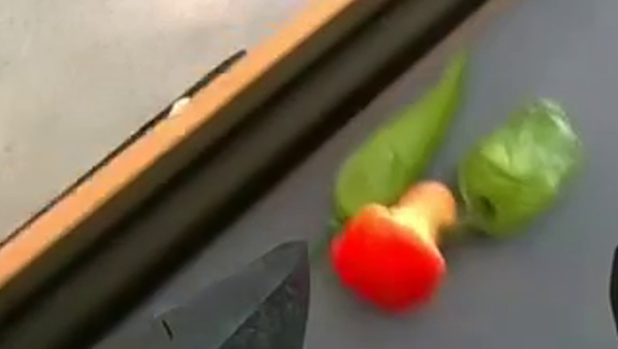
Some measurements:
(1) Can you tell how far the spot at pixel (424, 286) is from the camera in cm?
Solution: 14.3 centimeters
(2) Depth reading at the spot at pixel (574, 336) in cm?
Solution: 14.9 centimeters
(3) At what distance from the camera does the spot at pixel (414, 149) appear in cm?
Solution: 16.0 centimeters
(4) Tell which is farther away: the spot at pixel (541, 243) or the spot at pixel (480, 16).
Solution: the spot at pixel (480, 16)
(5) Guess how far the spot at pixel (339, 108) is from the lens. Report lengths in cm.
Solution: 16.9 centimeters
